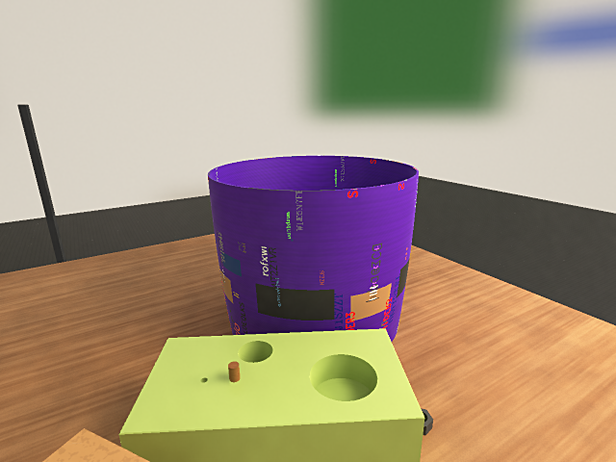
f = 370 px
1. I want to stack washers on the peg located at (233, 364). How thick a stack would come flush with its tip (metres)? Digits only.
0.011
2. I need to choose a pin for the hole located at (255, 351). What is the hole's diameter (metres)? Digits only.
0.025
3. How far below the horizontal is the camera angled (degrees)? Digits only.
19
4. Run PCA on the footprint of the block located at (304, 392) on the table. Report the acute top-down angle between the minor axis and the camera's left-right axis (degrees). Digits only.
87
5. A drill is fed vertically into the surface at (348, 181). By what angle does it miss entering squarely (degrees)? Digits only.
89
